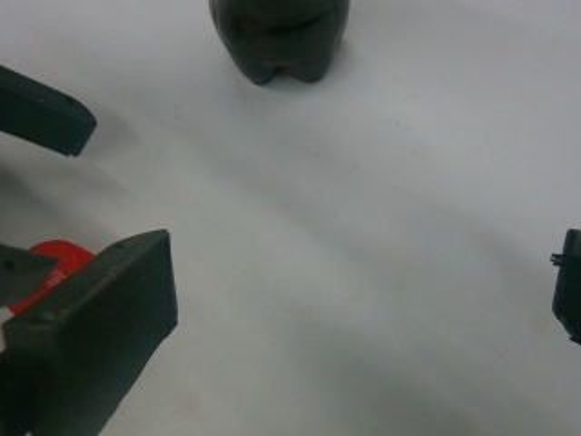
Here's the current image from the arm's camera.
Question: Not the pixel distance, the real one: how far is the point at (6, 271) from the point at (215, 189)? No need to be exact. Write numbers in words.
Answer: Three inches.

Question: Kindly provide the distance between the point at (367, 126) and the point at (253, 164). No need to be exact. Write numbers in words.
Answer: Two inches.

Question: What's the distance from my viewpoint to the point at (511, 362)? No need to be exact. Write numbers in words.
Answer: Five inches.

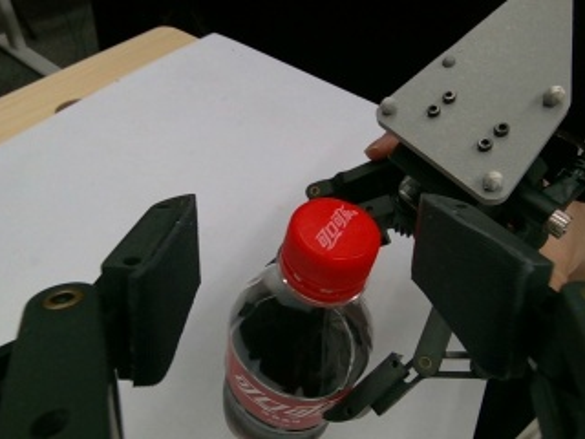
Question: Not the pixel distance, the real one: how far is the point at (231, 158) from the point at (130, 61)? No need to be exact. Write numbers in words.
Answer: Nine inches.

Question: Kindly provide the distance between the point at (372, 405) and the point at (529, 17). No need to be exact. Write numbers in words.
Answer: Six inches.

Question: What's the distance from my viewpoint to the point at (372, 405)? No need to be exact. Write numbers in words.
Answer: Seven inches.

